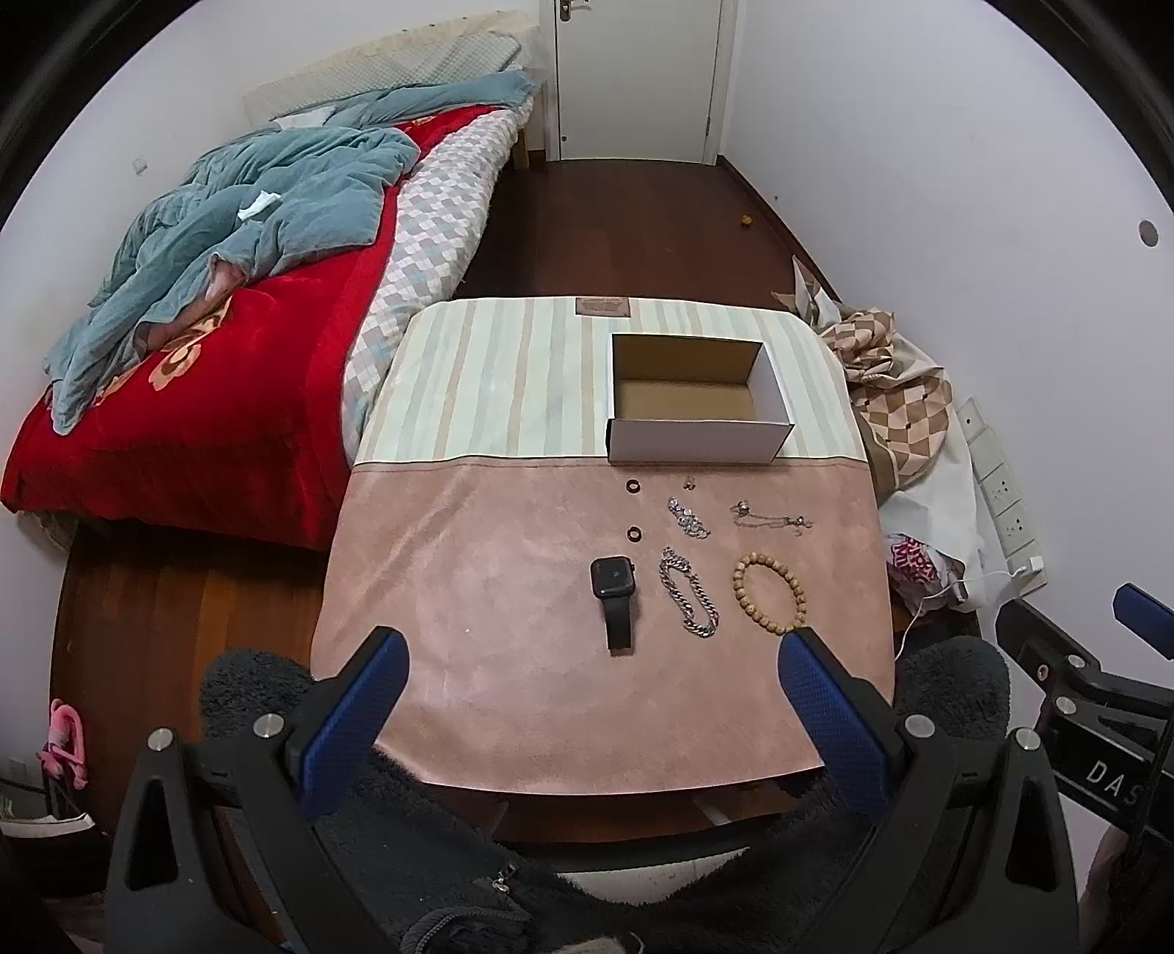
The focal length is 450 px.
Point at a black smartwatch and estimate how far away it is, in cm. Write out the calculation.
Location: (613, 574)
Opposite edges: (610, 557), (619, 651)
Size in the image = √((619 - 610)² + (651 - 557)²) = 94 px
Real size ≈ 7.9 cm
Distance from the camera = focal length · real size / size in the image = 450 · 7.9 / 94 = 37.8 cm
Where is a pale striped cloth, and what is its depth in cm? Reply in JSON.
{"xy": [486, 376], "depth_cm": 52.3}
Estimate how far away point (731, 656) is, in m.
0.369
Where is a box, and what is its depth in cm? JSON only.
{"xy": [687, 398], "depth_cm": 50.5}
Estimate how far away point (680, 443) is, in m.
0.436
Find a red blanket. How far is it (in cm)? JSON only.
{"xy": [221, 435], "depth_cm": 47.7}
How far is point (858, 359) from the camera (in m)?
0.806
